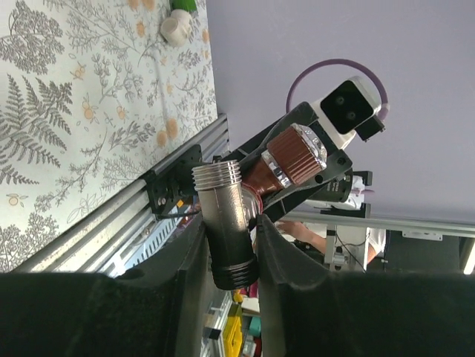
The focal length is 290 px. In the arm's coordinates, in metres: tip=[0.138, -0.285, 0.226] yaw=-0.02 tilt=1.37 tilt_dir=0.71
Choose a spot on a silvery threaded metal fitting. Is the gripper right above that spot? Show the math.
Silvery threaded metal fitting: pixel (234, 268)
Spot straight below the gripper: left of the image
Gap right in the image ≈ -0.031 m (as if seen from straight overhead; perspective puts the point's pixel right of the landing spot)
Gap up in the image ≈ -0.012 m
Image right, in the arm's axes = (cos(yaw), sin(yaw)) = (cos(-0.02), sin(-0.02)) = (1.000, -0.020)
Image up, in the arm's axes = (-sin(yaw), cos(yaw)) = (0.020, 1.000)
Move = gap right × image right + gap up × image up = -0.031 × (1.000, -0.020) + (-0.012) × (0.020, 1.000) = (-0.031, -0.011) m
Goal = tip + move = (0.138, -0.285) + (-0.031, -0.011) = (0.107, -0.296) m
Distance to move = √((-0.031)² + (-0.011)²) = 0.033 m
Lined up (within 0.02 m)? 0.033 ≥ 0.02, so no
